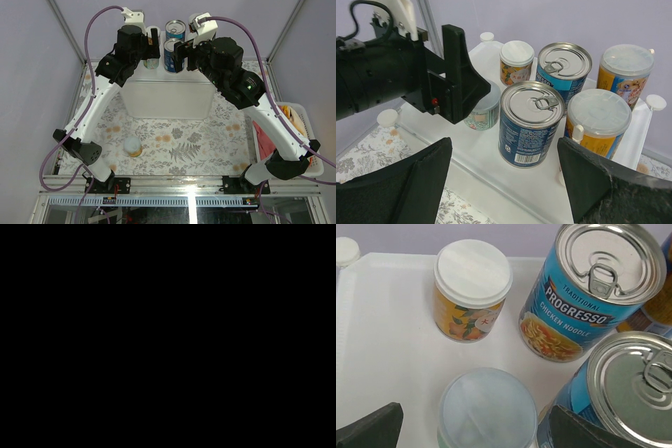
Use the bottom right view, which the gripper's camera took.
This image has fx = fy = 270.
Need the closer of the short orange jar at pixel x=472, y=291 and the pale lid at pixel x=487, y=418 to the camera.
pale lid
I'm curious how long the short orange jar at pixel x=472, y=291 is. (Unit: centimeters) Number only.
9.3
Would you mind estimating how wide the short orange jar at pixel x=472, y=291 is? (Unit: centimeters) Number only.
6.1
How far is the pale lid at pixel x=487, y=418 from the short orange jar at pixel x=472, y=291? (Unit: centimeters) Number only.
10.2
